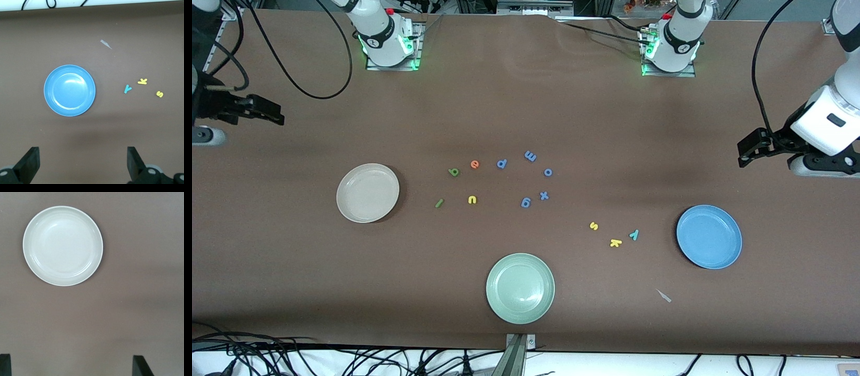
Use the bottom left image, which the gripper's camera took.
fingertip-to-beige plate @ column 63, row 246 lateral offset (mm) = left by 47
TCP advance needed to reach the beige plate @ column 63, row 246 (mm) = 384
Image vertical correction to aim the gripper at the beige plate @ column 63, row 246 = up
